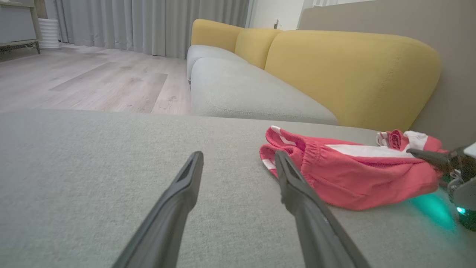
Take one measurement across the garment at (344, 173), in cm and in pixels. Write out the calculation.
Real size ≈ 24.2 cm
Edge pixels: (261, 158), (435, 190)
Size in the image = √((435 − 261)² + (190 − 158)²) = 177 px
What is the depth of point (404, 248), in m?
0.19
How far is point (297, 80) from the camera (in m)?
1.10
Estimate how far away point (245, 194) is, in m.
0.21
